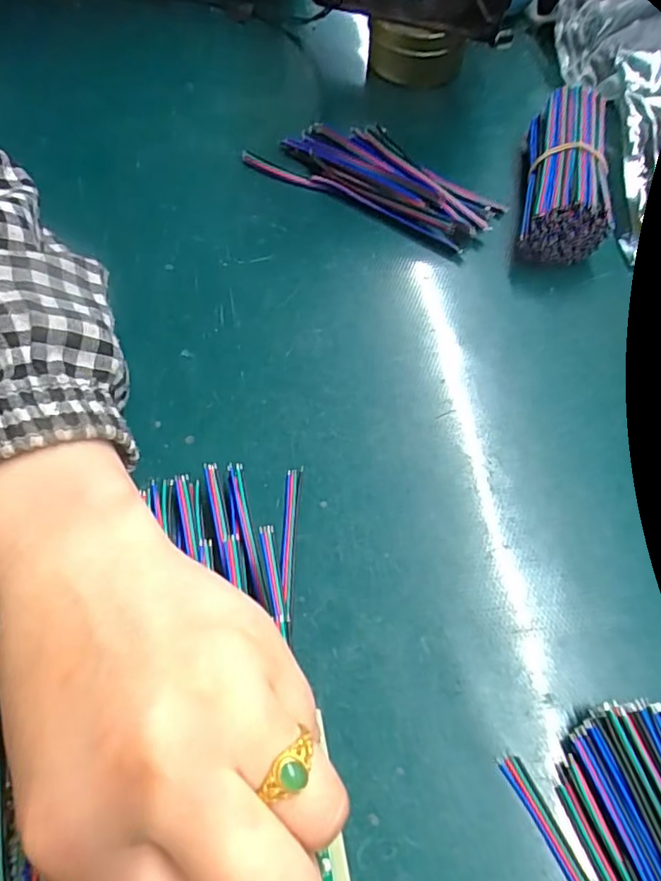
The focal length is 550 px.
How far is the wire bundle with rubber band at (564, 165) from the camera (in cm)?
29.5
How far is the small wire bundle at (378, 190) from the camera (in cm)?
31.4
